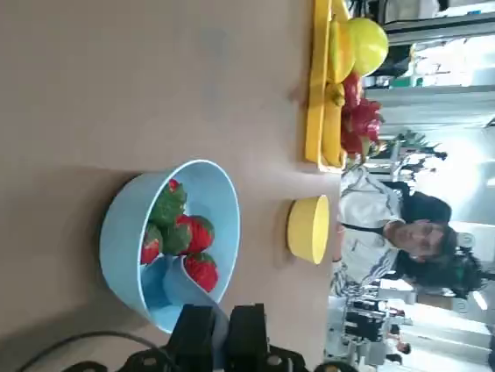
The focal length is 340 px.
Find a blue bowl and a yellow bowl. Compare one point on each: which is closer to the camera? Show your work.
Blue bowl: at (136, 282), depth ~ 18.7 cm
Yellow bowl: at (309, 214), depth ~ 53.5 cm
Compare the depths: 18.7 < 53.5
Closer: blue bowl
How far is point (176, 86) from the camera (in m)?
0.273
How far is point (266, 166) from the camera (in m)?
0.459
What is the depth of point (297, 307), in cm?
67.5
